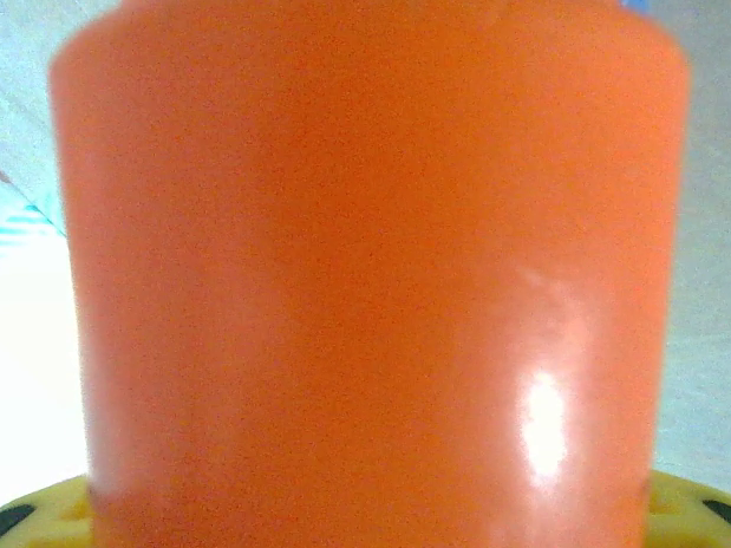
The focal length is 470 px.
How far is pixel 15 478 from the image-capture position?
350mm

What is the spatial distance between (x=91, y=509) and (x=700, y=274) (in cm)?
10.8

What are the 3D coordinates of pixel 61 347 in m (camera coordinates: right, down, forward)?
(-0.240, 0.058, 0.361)

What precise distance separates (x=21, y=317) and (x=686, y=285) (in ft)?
1.32

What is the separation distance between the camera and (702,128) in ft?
0.23

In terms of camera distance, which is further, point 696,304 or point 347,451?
point 696,304

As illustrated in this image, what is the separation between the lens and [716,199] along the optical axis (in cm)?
7.5

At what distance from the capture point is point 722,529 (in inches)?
2.21

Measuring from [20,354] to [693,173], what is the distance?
0.42 meters

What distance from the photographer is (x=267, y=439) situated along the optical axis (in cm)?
4.7

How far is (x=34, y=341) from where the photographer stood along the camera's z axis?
1.134 ft

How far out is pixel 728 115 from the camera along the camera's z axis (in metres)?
0.07

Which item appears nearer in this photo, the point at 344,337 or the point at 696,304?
the point at 344,337

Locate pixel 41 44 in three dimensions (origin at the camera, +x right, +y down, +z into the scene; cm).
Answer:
(-10.9, -7.7, 15.4)

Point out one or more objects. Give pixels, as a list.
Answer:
- orange pill bottle (369, 276)

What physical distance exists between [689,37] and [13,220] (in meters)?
0.39

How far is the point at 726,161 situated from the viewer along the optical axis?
7.0cm

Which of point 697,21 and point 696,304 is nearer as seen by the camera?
point 697,21
